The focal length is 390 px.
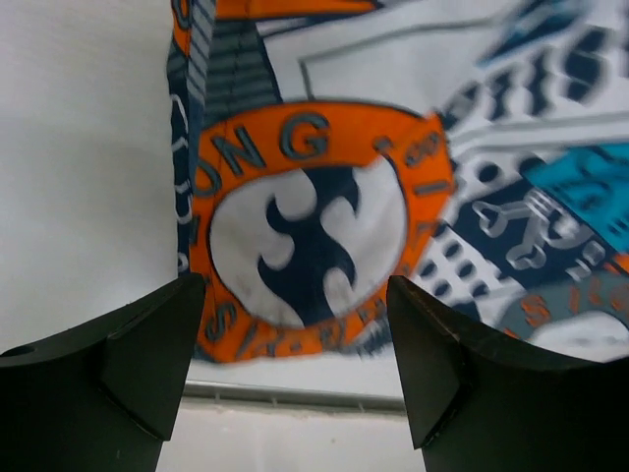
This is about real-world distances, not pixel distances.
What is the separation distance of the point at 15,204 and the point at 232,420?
245 mm

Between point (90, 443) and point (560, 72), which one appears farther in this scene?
point (560, 72)

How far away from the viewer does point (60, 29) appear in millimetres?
140

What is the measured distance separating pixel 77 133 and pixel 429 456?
178 millimetres

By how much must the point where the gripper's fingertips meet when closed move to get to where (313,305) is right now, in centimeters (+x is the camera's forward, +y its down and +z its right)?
(8.3, 2.3, 0.9)

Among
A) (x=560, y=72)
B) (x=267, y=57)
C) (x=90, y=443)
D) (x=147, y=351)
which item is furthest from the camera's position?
(x=560, y=72)

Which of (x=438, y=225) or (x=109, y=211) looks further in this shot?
(x=438, y=225)

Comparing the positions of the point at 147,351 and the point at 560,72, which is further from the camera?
the point at 560,72

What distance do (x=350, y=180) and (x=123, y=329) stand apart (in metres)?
0.135

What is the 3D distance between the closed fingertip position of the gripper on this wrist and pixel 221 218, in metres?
0.065

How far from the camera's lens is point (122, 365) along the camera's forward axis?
0.087 m

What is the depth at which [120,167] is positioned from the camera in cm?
17.7

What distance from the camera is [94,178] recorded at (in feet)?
0.584

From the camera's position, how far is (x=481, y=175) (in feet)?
0.684

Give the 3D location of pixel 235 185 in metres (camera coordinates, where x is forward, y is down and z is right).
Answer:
(0.186, -0.026, -0.035)

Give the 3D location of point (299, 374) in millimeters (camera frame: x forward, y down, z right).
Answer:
(315, 110, -6)

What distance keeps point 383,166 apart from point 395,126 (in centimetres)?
2.1

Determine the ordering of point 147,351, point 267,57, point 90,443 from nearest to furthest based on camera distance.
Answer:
point 90,443
point 147,351
point 267,57

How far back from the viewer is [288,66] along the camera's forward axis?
0.161m

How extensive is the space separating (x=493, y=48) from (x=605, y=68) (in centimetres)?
6.3

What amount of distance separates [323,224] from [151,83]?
0.104 metres

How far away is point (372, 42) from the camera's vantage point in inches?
6.34

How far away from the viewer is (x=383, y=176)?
0.198 meters

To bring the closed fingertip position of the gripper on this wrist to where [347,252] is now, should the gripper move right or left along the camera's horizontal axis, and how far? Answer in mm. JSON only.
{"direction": "right", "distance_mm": 28}

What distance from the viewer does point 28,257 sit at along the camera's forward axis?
7.83 inches

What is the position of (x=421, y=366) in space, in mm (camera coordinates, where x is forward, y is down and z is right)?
(104, 34, 31)

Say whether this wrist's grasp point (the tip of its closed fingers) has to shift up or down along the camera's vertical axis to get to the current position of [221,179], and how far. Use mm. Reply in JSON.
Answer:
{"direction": "up", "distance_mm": 45}
